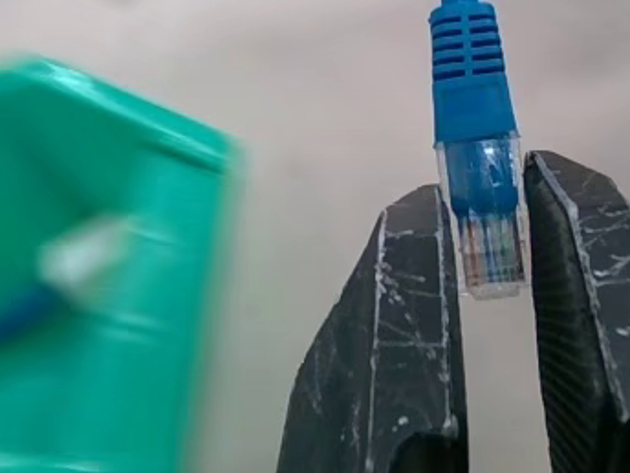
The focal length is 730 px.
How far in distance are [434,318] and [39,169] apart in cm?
19.8

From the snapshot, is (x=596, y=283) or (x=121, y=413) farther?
(x=121, y=413)

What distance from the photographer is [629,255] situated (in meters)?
0.068

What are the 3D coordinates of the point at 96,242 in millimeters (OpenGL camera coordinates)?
(-67, -1, -238)

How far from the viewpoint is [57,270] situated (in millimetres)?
243

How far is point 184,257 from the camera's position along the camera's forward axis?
0.661ft

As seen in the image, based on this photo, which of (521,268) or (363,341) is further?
(521,268)

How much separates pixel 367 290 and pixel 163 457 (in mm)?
118

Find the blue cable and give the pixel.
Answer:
(458, 68)

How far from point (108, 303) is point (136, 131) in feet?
0.194

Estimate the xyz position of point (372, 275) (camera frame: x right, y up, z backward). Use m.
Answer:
(0.006, -0.004, -0.072)

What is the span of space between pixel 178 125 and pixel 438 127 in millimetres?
139

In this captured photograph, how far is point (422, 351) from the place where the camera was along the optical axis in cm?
6.4

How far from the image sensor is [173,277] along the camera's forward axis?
0.197 m

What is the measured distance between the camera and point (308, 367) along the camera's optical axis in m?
0.067

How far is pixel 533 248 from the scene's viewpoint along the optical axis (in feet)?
0.285

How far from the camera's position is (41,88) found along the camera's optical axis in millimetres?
216

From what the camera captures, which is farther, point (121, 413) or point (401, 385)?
point (121, 413)
